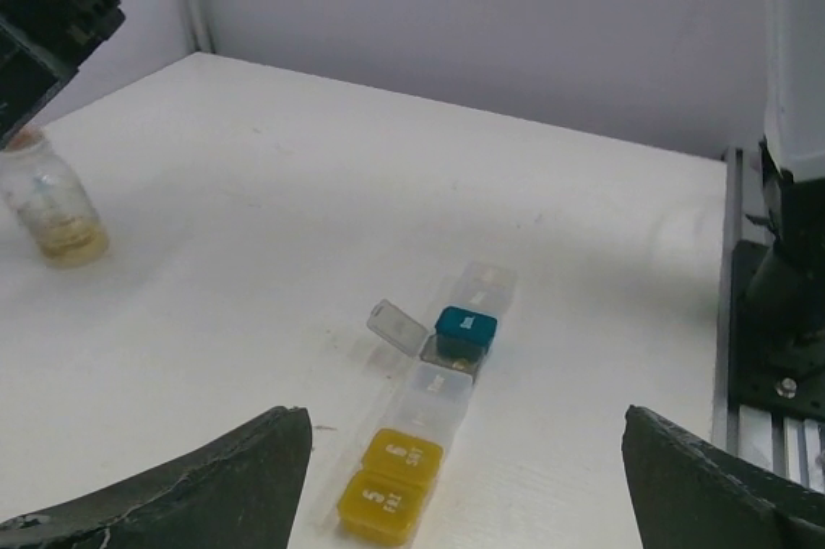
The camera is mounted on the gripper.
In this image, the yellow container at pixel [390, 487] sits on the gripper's left.
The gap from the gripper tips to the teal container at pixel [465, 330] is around twenty-four centimetres.
